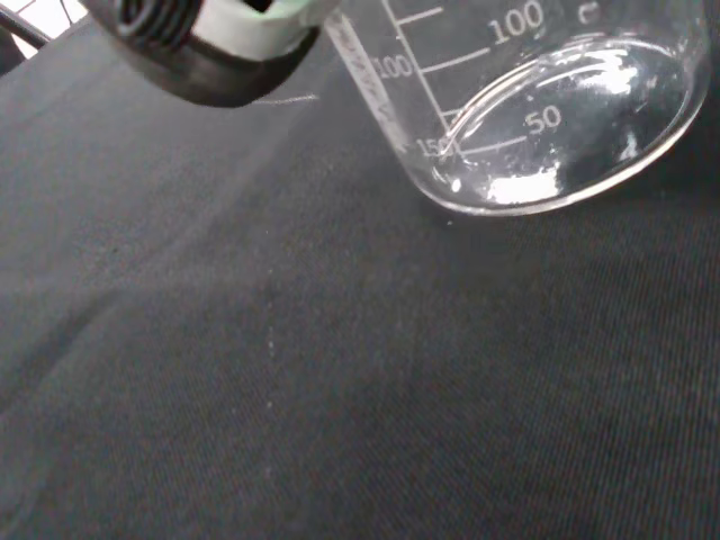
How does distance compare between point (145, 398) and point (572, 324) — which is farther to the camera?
point (145, 398)

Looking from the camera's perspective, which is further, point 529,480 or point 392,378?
point 392,378

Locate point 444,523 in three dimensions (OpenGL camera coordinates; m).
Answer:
(0.011, -0.034, -0.094)

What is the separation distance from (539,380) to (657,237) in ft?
0.108

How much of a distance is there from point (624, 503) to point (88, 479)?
0.101 meters

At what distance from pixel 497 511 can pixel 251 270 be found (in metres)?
0.094

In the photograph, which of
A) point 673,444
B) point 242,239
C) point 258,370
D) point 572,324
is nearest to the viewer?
point 673,444

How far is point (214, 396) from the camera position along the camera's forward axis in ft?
0.451

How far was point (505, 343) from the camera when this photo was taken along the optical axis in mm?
113

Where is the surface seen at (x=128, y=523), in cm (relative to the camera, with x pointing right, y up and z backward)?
(-4.1, -4.5, -12.2)

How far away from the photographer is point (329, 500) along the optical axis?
106mm

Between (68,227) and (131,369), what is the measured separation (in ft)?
0.366

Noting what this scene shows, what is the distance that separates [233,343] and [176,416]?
1.9 cm

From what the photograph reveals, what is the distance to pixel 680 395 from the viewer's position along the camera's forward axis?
0.092m

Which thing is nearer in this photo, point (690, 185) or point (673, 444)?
point (673, 444)

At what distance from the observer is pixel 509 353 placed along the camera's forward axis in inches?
4.36

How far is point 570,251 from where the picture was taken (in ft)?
0.399

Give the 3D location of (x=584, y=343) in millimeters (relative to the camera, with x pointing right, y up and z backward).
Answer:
(34, -11, -105)

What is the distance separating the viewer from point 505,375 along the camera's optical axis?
0.108 metres

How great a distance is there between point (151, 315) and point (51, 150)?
0.699 ft

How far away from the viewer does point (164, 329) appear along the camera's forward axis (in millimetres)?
165

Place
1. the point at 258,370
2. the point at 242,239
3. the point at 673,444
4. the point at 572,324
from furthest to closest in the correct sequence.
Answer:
1. the point at 242,239
2. the point at 258,370
3. the point at 572,324
4. the point at 673,444

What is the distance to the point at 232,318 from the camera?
0.155m
